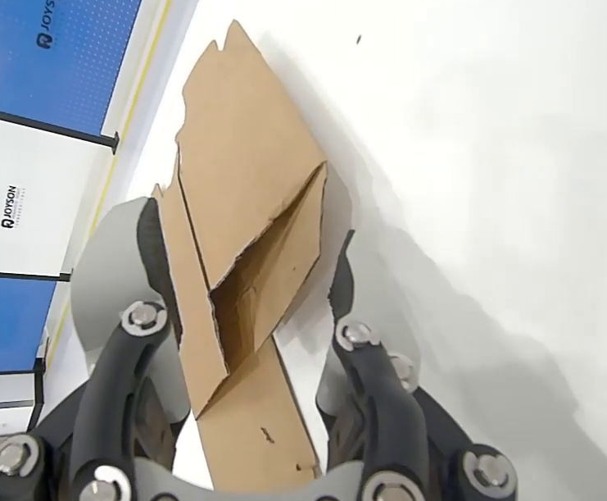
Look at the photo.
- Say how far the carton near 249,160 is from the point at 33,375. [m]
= 4.305
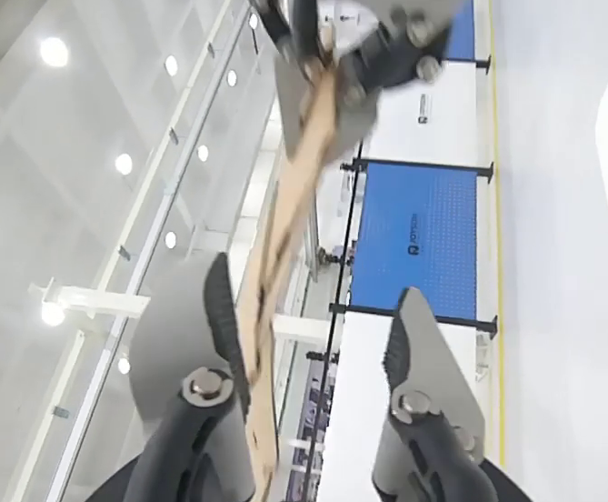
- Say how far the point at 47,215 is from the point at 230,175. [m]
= 3.022
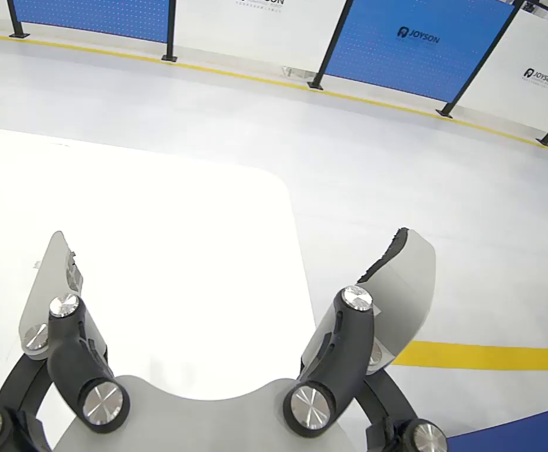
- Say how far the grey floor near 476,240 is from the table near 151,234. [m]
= 2.026
